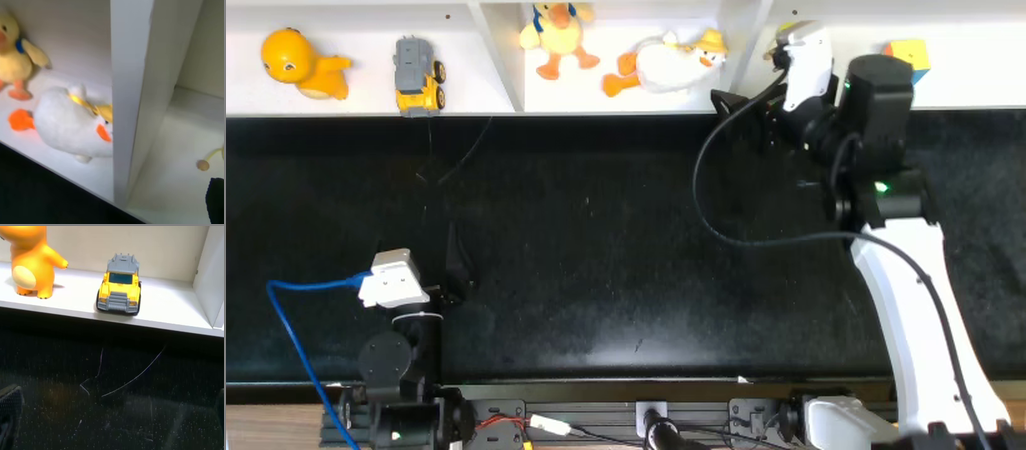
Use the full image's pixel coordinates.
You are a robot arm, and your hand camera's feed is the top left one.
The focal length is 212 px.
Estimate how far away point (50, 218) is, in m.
0.30
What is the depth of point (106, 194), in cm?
24.4
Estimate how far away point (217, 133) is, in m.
0.27
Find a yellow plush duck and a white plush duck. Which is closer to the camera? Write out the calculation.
Yellow plush duck: at (9, 51), depth ≈ 32.6 cm
White plush duck: at (69, 126), depth ≈ 23.0 cm
Compare the depths: 23.0 < 32.6
Answer: white plush duck
